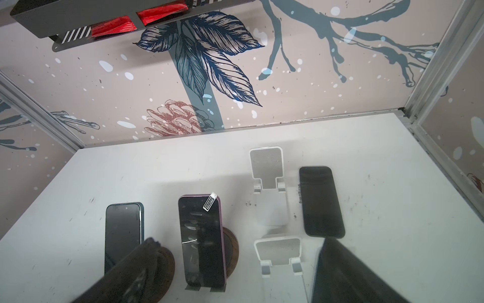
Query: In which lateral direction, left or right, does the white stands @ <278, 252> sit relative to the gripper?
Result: Right, I think.
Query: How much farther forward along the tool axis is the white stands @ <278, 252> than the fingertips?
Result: About 4 inches.
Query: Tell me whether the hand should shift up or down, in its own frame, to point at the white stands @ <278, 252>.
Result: Go down.
